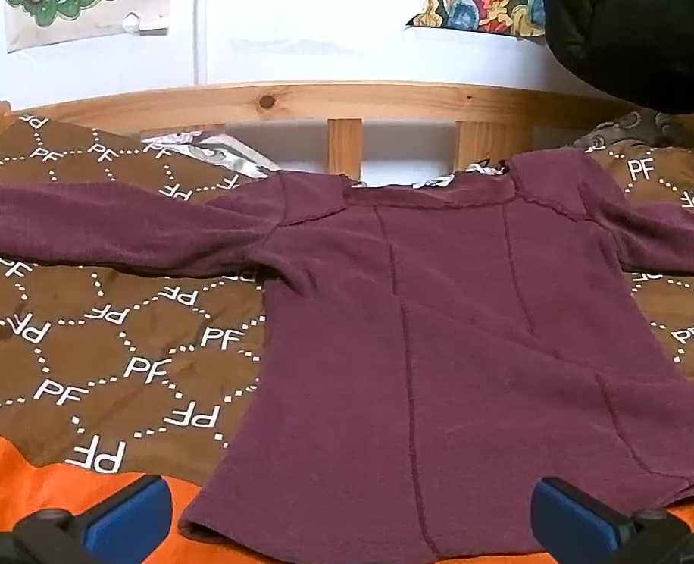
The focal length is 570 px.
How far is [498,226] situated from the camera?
1.888 feet

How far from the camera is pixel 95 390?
36.3cm

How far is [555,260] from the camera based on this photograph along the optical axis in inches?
20.63

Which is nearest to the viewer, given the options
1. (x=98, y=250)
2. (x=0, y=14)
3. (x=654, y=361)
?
(x=654, y=361)

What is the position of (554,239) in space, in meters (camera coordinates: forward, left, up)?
(0.545, -0.210, 0.046)

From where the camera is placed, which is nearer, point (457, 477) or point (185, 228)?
point (457, 477)

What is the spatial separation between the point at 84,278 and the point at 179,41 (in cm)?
46.0

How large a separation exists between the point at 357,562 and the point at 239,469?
88 mm

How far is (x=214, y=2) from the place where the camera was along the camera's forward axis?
2.421 feet

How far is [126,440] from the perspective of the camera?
31.9cm

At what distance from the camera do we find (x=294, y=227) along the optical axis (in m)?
0.57

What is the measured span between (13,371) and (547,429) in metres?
0.36

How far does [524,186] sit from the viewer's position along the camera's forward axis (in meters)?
0.61

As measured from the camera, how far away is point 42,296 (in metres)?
0.41

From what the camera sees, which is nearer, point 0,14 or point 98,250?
point 98,250

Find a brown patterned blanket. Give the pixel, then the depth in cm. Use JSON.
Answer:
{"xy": [58, 349], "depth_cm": 38.2}

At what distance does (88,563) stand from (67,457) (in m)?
0.26

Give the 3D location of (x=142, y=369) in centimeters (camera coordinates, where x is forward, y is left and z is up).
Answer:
(39.9, 15.4, -6.3)
